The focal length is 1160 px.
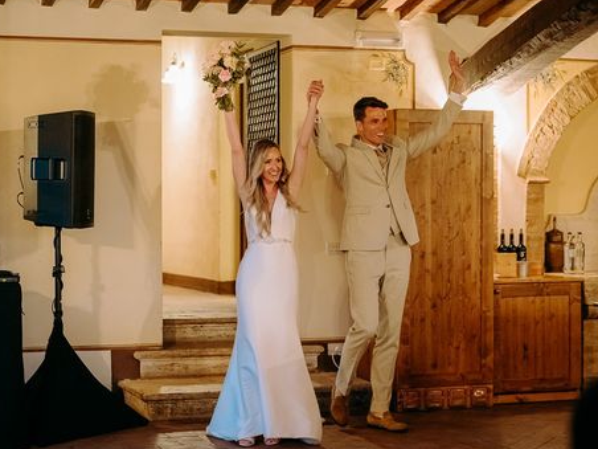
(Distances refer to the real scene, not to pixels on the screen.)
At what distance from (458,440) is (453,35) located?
3.12 metres

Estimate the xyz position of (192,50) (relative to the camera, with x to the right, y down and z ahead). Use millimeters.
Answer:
(-1054, -1715, 11466)

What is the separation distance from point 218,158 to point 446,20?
321 centimetres

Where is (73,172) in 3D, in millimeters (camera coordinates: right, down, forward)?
(-1288, -295, 6624)

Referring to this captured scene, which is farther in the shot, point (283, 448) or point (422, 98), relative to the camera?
point (422, 98)

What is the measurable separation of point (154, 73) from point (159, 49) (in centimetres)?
18

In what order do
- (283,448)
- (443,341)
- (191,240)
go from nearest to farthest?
(283,448) < (443,341) < (191,240)

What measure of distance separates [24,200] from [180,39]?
4820 millimetres

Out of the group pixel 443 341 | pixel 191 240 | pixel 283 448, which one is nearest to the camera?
pixel 283 448

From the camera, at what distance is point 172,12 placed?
7892 millimetres

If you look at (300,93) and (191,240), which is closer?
(300,93)

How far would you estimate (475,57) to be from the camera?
787cm

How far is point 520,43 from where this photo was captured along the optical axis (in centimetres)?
720

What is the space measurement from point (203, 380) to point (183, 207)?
165 inches

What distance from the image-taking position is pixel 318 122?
6.93 meters

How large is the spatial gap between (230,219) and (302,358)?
4050 millimetres

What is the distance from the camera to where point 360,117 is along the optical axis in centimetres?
716

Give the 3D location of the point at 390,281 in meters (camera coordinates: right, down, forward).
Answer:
(0.56, 0.35, 7.09)

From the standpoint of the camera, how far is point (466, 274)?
25.4 ft

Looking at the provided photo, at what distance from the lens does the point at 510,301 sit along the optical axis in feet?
26.1

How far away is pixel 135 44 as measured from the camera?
25.7 ft

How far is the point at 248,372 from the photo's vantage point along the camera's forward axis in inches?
261

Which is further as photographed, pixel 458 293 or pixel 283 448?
pixel 458 293
